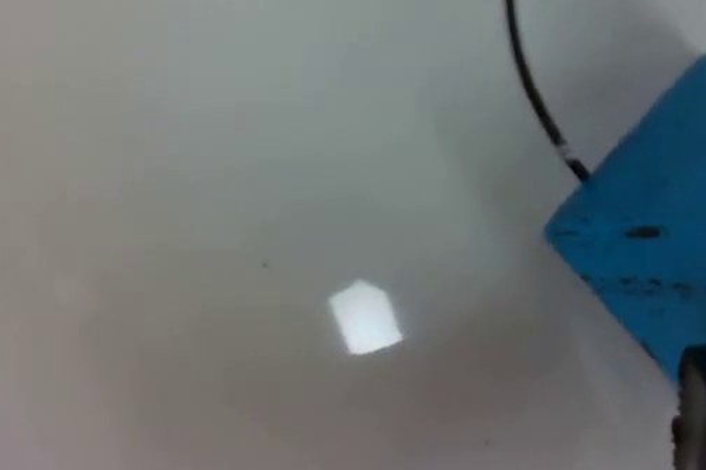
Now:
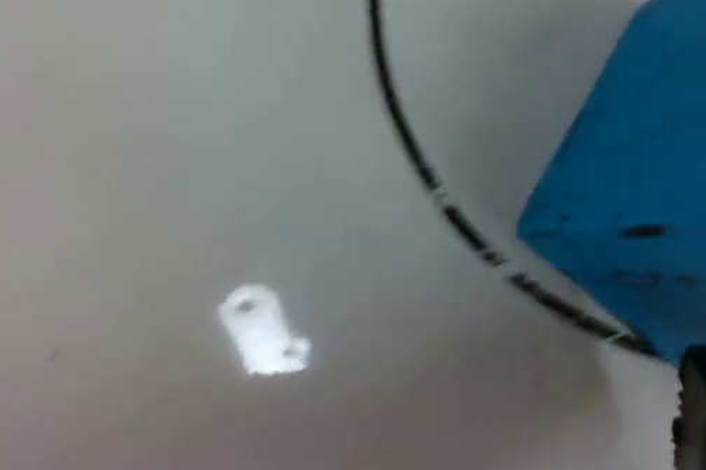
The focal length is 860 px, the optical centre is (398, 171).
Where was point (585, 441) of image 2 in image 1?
hidden
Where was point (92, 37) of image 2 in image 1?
[289, 22]
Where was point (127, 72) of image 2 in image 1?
[315, 50]
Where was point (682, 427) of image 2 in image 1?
on the gripper
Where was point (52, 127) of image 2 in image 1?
[260, 93]
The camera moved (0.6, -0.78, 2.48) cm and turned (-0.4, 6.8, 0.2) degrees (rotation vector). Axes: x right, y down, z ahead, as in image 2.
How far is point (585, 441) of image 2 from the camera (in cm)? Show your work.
Same point in image 1: hidden, so can't triangulate
Depth by eye ≈ 14.4 cm
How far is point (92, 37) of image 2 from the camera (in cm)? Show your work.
Same point in image 1: (289, 22)
Lens distortion: small
Without the rotation = (289, 22) rotated by (0.4, -6.8, -0.2) degrees = (182, 13)
Parallax in x = 182 - 92 = 90 px
Pixels from centre = 182 - 398 = -216 px
Depth = (focal length * move right - pixels from centre * move ahead) / parallax = (860 * 0.6 - (-216) * 2.48) / 90 = (516 - (-535.68)) / 90 = 1051.68 / 90 = 11.7 cm
